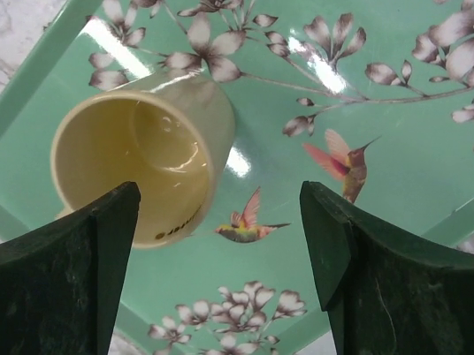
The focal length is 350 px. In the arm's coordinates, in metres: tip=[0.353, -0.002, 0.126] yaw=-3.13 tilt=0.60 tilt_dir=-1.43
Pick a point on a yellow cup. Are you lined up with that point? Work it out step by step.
Yellow cup: at (159, 132)
Going straight down, the gripper lands at: (225, 164)
Offset right in the picture: about -0.056 m
Offset up in the picture: about -0.003 m
Picture right, in the arm's axes = (cos(yaw), sin(yaw)) = (cos(-3.13), sin(-3.13)) = (-1.000, -0.012)
Picture up, in the arm's axes = (-sin(yaw), cos(yaw)) = (0.012, -1.000)
Move = offset right * picture right + offset up * picture up = -0.056 * (-1.000, -0.012) + (-0.003) * (0.012, -1.000) = (0.056, 0.004) m
Goal = tip + move = (0.353, -0.002) + (0.056, 0.004) = (0.409, 0.002) m
Length of the move = sqrt(0.056^2 + 0.004^2) = 0.056 m
Lined up (within 0.02 m)? 0.056 >= 0.02, so no
